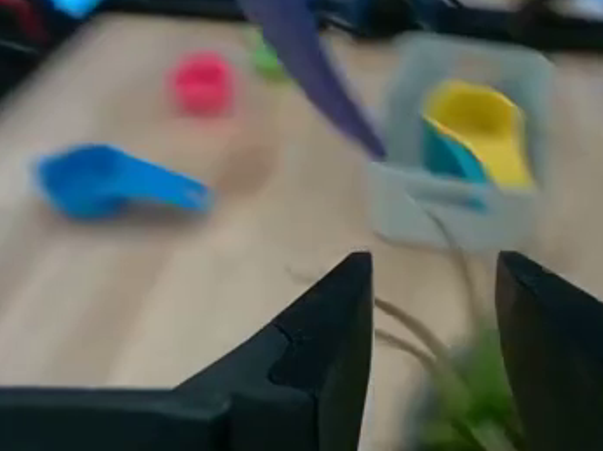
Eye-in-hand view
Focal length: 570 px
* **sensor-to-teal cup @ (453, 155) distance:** 45 centimeters
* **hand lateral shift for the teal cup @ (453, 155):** right: 5 centimeters
